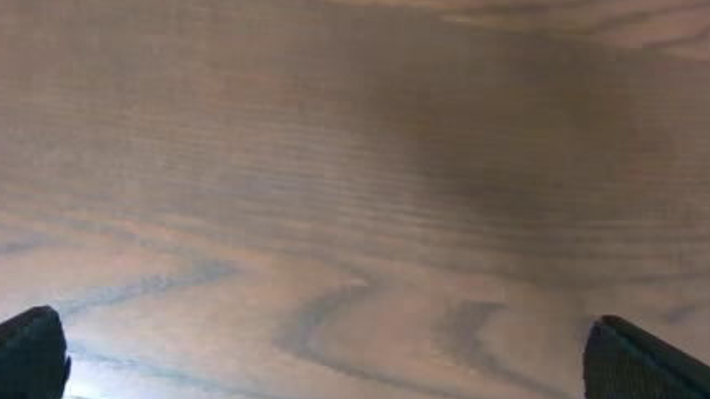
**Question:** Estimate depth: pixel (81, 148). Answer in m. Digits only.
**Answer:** 0.309

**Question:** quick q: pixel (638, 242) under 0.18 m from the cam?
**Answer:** no

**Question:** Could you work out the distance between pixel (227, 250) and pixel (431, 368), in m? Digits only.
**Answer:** 0.133

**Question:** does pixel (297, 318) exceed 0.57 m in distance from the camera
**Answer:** no

